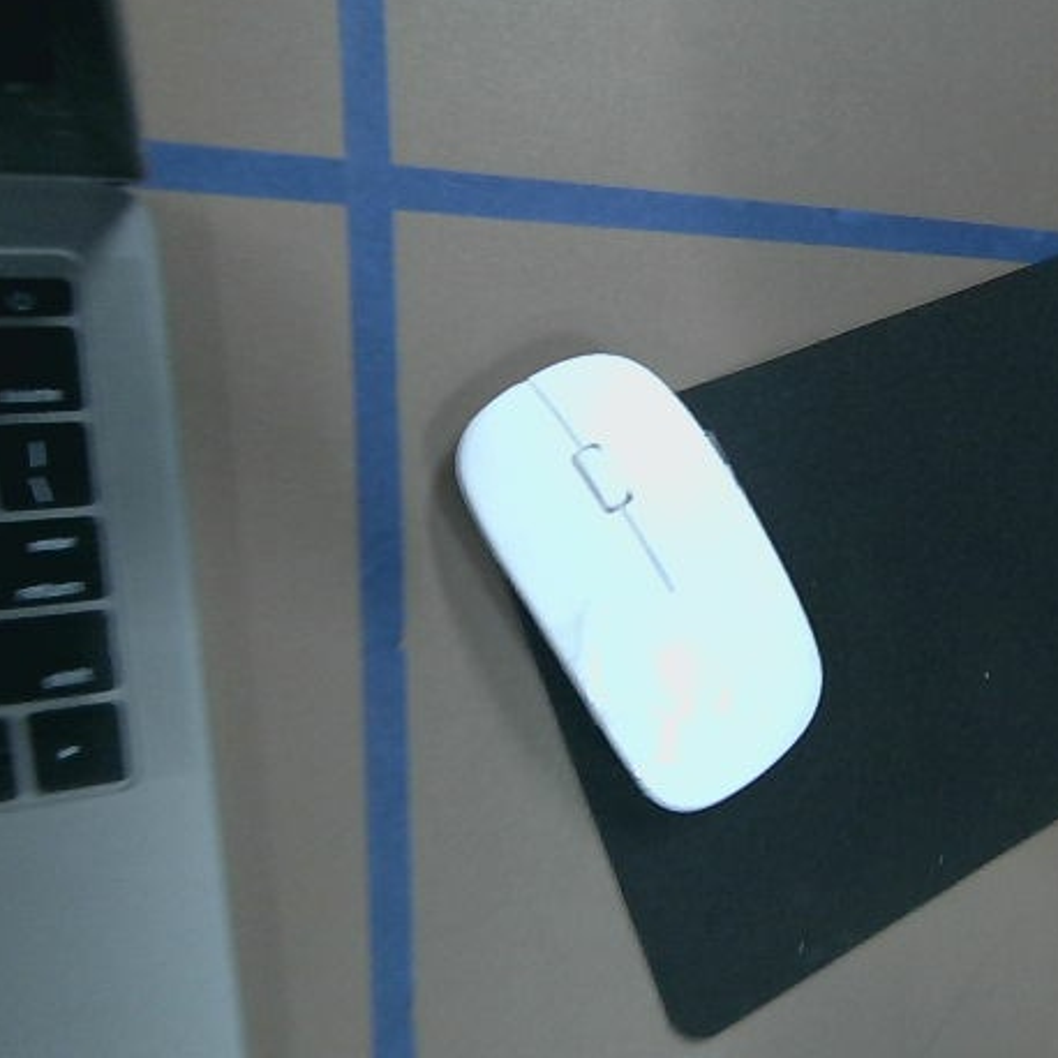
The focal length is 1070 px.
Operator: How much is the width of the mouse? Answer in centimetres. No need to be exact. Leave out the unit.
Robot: 6
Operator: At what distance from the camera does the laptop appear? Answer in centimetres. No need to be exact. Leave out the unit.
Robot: 21
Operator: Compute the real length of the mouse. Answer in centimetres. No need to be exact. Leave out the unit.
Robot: 11
